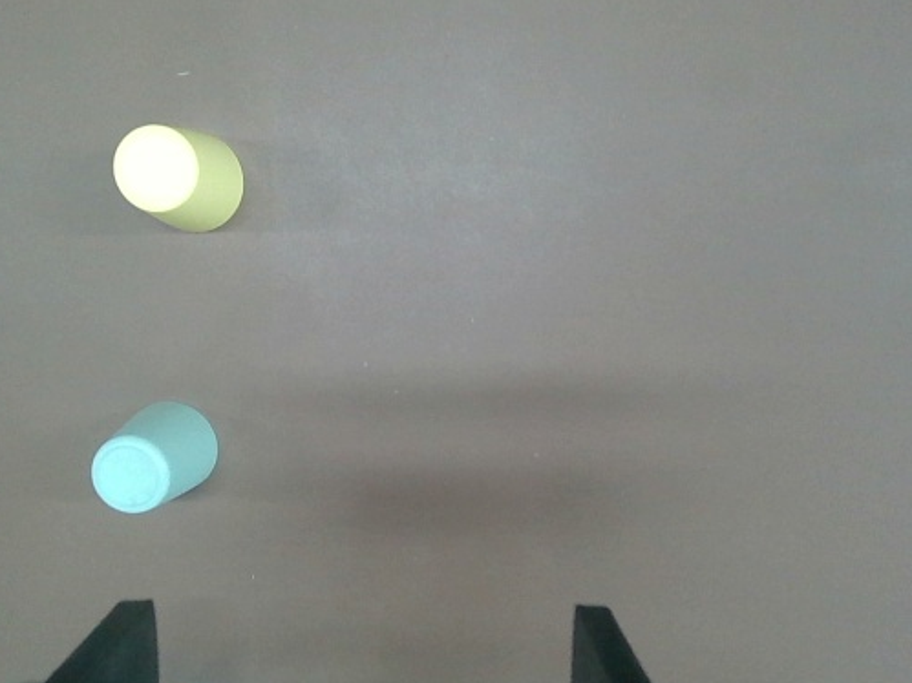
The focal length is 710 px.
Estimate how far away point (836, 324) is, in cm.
55.2
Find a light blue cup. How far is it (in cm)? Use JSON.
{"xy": [165, 451], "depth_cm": 49.6}
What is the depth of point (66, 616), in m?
0.596
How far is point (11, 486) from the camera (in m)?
0.582
